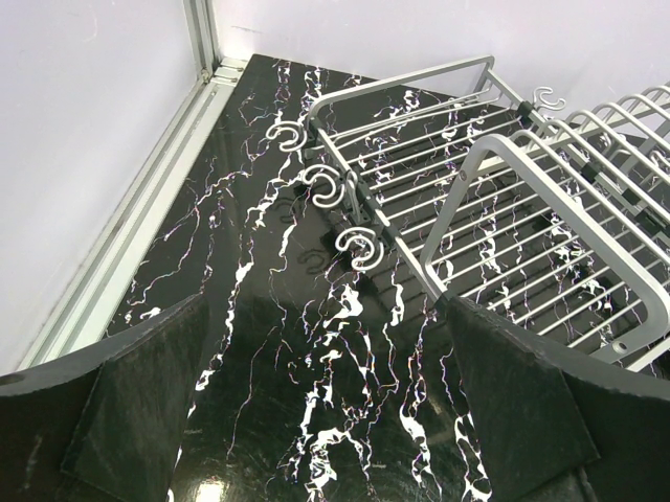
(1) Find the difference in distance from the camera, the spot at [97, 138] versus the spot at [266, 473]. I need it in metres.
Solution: It's 0.114 m deeper.
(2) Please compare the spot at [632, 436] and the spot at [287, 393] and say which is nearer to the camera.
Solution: The spot at [632, 436] is closest.
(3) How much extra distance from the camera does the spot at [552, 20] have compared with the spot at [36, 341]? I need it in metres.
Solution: I'd say 0.127 m.
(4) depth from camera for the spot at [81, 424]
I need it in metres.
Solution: Roughly 0.072 m.
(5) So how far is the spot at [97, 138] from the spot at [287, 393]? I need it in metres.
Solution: Around 0.362 m.
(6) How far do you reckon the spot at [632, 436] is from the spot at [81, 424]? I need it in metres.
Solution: 0.090 m
